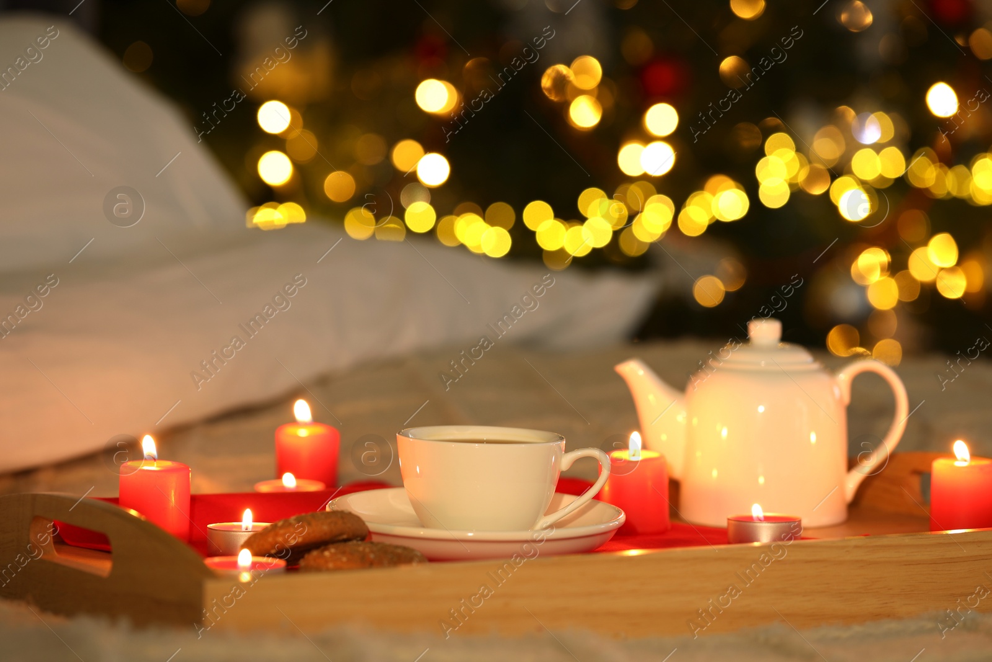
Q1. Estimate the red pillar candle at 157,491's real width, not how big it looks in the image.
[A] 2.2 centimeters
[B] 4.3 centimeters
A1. B

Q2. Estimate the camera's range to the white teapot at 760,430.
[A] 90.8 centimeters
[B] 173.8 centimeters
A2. A

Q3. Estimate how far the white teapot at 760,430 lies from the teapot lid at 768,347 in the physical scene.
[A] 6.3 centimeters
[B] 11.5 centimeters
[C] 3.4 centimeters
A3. A

